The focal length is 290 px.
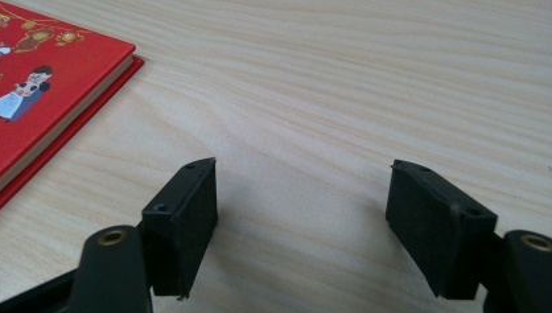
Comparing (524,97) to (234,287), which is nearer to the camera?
(234,287)

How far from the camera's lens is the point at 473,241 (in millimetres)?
64

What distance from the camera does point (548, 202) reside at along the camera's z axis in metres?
0.11

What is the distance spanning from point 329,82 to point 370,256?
0.08 meters

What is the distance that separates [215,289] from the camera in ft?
0.30

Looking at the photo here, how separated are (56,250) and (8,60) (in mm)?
96

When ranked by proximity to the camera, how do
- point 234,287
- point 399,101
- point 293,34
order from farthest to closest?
point 293,34 → point 399,101 → point 234,287

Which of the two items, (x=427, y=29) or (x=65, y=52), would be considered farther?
(x=427, y=29)

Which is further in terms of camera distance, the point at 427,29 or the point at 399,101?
the point at 427,29

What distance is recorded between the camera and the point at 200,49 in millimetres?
154

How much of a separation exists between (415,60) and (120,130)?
5.87 inches

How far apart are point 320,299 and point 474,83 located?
12.8 cm

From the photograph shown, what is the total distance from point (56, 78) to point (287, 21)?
0.394ft

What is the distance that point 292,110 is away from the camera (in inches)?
5.21

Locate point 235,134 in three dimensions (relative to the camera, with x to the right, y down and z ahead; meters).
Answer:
(-0.018, -0.010, 0.125)

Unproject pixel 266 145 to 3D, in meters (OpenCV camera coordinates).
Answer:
(-0.004, -0.004, 0.122)

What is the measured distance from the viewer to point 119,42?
13.8 cm

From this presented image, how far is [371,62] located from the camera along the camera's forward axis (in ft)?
0.49

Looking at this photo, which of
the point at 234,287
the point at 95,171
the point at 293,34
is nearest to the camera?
the point at 234,287

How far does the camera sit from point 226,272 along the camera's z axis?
0.314 ft

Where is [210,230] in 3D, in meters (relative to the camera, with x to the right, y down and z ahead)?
(-0.022, 0.025, 0.096)

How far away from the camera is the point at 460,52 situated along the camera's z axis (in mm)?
154

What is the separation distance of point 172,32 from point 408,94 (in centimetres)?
13.1
